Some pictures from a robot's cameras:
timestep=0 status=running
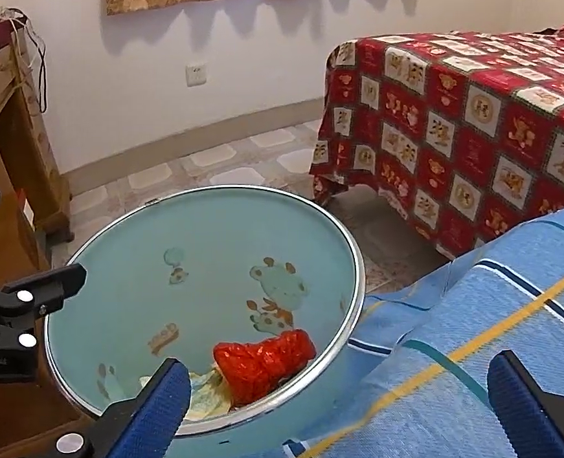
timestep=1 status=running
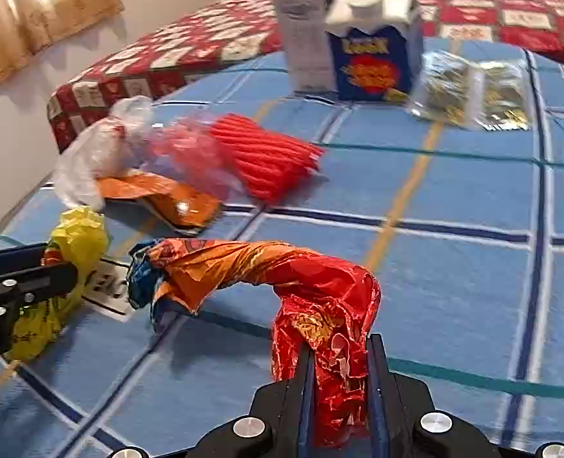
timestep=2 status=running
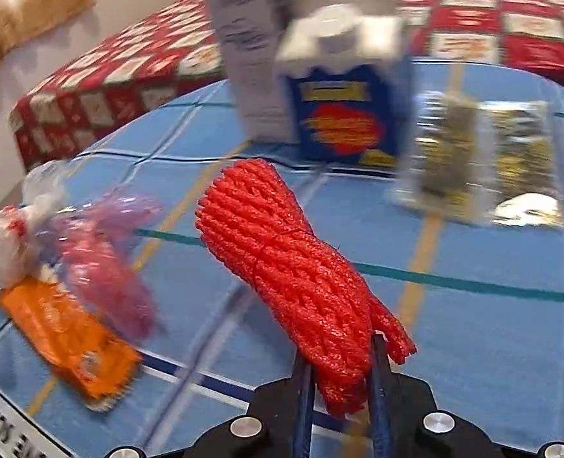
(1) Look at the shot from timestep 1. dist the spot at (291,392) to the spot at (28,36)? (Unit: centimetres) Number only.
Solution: 208.1
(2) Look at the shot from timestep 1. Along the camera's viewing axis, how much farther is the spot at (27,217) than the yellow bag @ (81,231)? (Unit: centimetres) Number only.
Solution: 10.3
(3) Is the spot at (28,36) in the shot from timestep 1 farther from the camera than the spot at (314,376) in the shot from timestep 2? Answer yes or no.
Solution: yes
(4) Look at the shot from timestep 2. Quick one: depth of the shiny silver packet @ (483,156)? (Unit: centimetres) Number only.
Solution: 22.4
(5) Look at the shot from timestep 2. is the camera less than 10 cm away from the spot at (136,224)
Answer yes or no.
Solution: no
